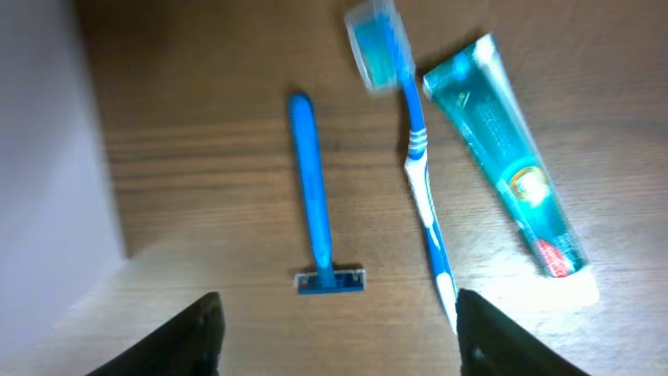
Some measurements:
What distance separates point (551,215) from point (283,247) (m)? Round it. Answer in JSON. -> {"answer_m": 0.15}
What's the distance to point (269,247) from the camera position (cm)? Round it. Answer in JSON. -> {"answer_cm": 21}
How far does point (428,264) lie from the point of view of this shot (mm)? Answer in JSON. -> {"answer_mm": 202}
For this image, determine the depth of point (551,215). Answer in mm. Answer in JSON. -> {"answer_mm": 166}
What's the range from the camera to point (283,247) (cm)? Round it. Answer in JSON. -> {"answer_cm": 21}
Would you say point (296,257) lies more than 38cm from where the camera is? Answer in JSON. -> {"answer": false}
